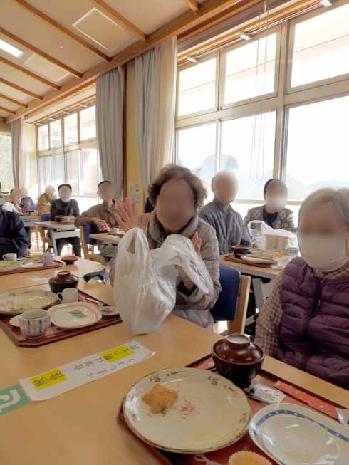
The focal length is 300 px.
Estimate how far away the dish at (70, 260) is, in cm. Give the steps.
Edge pixels: (60, 259), (78, 258)
Real span ≈ 11.0 cm
Span in the image = √((78 - 60)² + (259 - 258)²) = 18 px
Depth = focal length · real span / span in the image = 300 · 11.0 / 18 = 183.3 cm
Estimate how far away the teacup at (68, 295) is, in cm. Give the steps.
Edge pixels: (57, 295), (78, 295)
Real span ≈ 8.3 cm
Span in the image = 78 - 57 = 21 px
Depth = focal length · real span / span in the image = 300 · 8.3 / 21 = 118.6 cm
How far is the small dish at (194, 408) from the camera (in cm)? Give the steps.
Edge pixels: (122, 410), (251, 410)
Real span ≈ 24.6 cm
Span in the image = 251 - 122 = 129 px
Depth = focal length · real span / span in the image = 300 · 24.6 / 129 = 57.2 cm
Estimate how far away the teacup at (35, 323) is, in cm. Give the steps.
Edge pixels: (19, 323), (50, 323)
Real span ≈ 9.4 cm
Span in the image = 50 - 19 = 31 px
Depth = focal length · real span / span in the image = 300 · 9.4 / 31 = 91.0 cm
